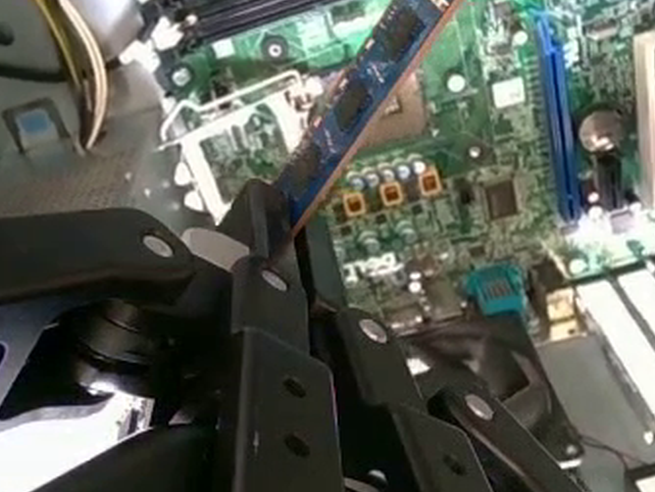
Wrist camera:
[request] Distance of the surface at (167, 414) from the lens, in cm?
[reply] 11 centimeters.
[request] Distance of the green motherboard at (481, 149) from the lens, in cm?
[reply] 37 centimeters.
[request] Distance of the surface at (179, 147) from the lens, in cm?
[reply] 33 centimeters.
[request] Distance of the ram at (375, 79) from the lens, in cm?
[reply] 15 centimeters.
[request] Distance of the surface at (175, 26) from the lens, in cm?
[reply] 32 centimeters.
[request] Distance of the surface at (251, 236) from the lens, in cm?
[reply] 14 centimeters.
